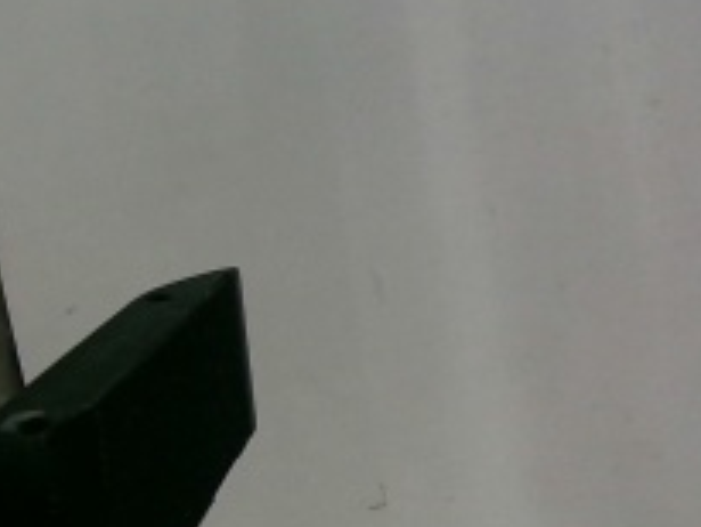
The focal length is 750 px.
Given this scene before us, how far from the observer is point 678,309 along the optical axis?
0.638 feet

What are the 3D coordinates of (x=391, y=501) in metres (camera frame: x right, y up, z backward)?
(0.013, -0.069, -0.218)

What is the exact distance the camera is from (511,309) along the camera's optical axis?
0.679ft

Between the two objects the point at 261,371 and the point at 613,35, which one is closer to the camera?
the point at 613,35

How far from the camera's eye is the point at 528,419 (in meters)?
0.21

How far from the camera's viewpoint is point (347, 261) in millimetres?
219

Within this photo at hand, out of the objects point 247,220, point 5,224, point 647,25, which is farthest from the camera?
point 5,224

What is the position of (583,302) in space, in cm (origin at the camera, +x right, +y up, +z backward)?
(6.5, -1.1, -20.2)

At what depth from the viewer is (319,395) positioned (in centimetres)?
22.3

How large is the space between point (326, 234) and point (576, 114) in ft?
0.26

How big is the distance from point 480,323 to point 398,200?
42mm

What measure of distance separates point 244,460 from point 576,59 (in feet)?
0.49

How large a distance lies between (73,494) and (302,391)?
0.16 m

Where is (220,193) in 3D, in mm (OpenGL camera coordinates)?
(-36, 21, -229)

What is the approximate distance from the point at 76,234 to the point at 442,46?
123 millimetres

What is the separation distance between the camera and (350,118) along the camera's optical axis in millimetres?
218

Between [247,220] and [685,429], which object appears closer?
[685,429]

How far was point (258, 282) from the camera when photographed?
22.7 cm

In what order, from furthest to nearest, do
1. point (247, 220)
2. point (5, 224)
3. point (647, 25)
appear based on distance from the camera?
point (5, 224) > point (247, 220) > point (647, 25)

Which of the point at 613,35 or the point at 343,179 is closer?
the point at 613,35

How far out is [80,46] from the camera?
0.787 ft

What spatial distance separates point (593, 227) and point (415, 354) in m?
0.06

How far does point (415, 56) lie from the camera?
0.697ft
